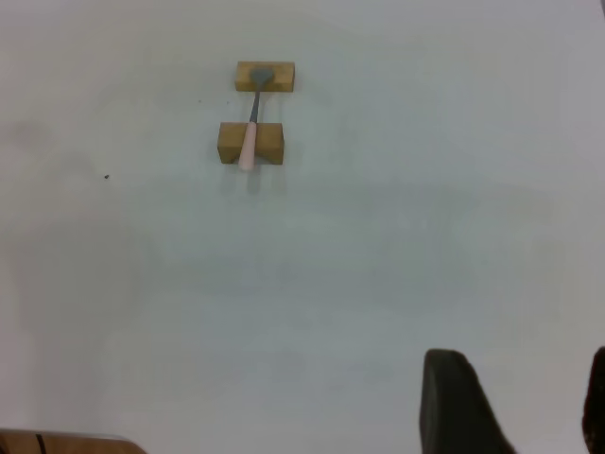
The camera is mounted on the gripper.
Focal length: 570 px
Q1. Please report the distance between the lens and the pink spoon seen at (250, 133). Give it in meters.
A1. approx. 0.554 m

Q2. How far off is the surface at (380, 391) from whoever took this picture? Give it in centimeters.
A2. approx. 45.8 cm

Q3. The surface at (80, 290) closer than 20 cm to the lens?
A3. no

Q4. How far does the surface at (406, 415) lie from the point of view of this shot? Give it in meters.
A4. approx. 0.448 m

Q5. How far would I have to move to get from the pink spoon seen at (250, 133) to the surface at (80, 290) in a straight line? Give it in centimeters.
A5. approx. 21.1 cm

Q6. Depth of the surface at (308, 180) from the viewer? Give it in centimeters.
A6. approx. 55.8 cm

